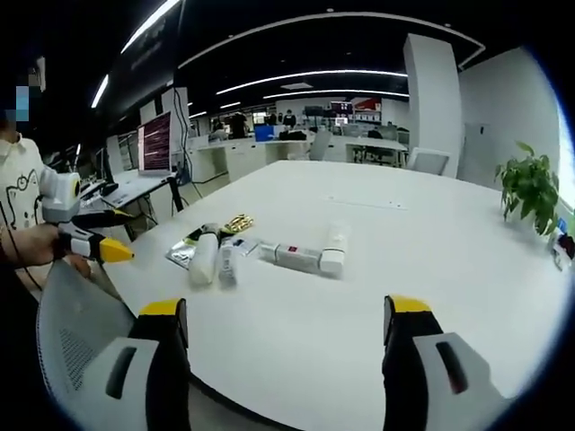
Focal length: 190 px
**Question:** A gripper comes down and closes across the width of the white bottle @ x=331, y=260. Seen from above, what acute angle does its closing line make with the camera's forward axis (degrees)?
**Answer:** 73 degrees.

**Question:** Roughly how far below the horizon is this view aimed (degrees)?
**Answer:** 27 degrees.

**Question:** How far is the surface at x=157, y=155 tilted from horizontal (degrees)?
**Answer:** 78 degrees.

